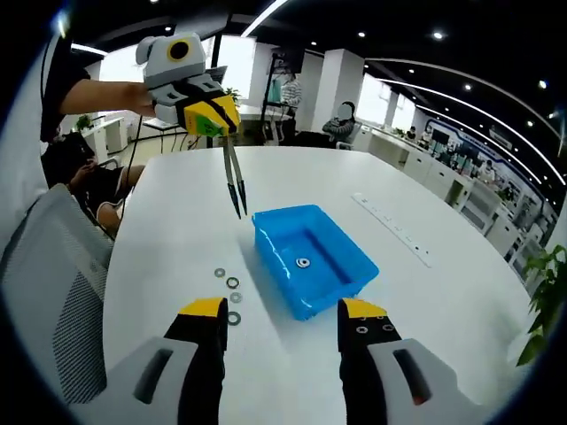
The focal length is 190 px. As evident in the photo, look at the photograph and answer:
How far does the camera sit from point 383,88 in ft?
13.376

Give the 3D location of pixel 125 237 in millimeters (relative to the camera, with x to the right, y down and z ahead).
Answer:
(-288, 39, 246)

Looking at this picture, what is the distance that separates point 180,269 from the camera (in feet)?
0.758

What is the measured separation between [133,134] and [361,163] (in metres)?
4.590

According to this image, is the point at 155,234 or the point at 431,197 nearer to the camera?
the point at 155,234

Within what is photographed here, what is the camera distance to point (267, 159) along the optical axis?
24.91 inches

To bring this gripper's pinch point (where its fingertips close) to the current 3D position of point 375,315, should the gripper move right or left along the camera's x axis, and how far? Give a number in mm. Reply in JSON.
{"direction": "right", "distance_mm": 43}

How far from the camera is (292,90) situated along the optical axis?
183.7 cm

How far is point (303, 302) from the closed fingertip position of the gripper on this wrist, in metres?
0.059

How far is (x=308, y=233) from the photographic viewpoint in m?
0.336

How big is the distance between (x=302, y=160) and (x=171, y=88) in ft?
1.891

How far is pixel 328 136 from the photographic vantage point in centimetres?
213.5

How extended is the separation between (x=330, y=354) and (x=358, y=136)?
322.0 cm

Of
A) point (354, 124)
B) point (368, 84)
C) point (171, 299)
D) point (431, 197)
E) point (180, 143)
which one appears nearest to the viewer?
point (171, 299)

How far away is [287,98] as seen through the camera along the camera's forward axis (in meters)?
1.747

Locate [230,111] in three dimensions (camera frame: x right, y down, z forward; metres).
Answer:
(-0.047, -0.092, 0.140)

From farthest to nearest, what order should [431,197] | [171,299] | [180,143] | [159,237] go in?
[180,143]
[431,197]
[159,237]
[171,299]

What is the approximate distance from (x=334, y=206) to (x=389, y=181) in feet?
1.372

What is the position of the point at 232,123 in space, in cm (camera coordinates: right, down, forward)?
(-4.3, -7.6, 13.7)

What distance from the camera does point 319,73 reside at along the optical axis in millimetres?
3645

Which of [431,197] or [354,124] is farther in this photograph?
[354,124]

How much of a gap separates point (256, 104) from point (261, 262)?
4.389m

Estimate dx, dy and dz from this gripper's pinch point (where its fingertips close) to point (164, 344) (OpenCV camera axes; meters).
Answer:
(-0.052, -0.010, -0.076)

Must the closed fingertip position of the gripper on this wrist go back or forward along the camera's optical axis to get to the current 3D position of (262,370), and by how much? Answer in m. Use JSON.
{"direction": "forward", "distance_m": 0.020}

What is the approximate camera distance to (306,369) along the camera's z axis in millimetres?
151

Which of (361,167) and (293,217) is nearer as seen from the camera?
(293,217)

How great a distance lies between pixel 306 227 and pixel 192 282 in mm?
215
